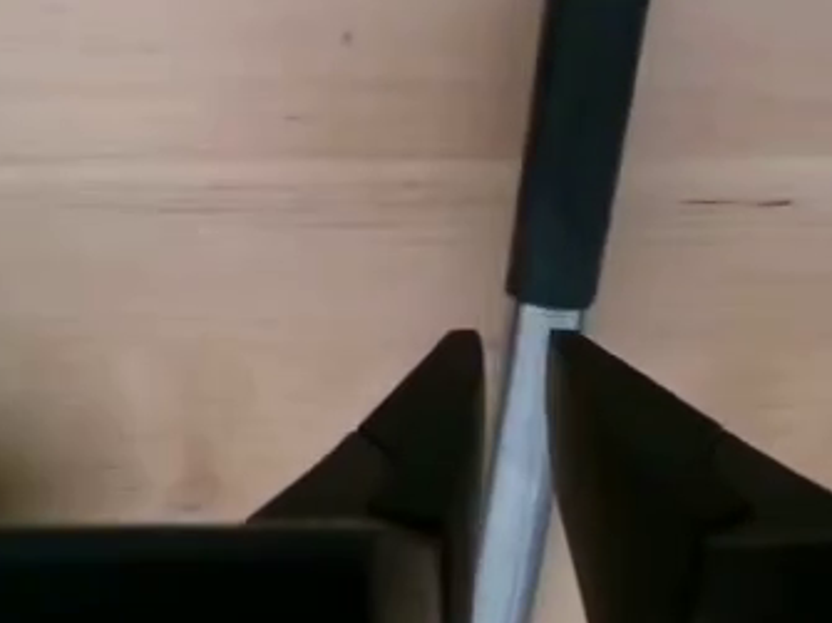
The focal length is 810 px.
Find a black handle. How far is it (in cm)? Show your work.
Position in the image: (577, 35)
Edge pixels: (546, 27), (638, 46)
Size in pixels = sqrt((638 - 546)**2 + (46 - 27)**2) = 94 px
True size ~ 1.9 cm
Distance from the camera = focal length * true size / size in pixels = 810 * 1.9 / 94 = 16.4 cm
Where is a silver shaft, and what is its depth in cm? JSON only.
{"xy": [517, 512], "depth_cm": 18.4}
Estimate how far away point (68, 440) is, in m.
0.210
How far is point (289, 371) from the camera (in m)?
0.201
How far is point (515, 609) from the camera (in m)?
0.192
